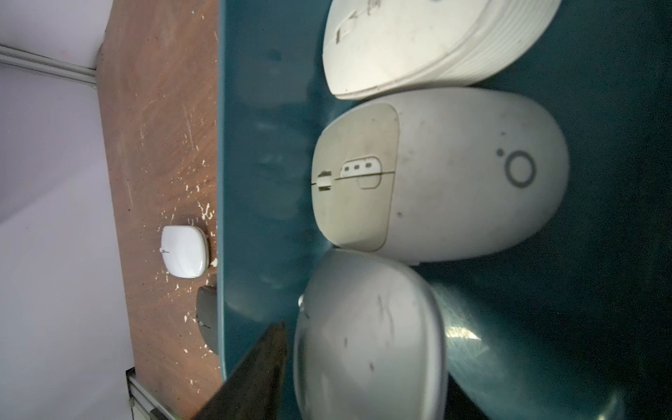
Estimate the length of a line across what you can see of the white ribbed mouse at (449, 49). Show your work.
Physical size ≈ 8.6 cm
Opposite edges: (323, 49), (527, 49)
Apparent size = 527 - 323 = 204 px
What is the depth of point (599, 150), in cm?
7.8
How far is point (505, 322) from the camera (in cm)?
9.7
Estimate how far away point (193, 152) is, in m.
0.273
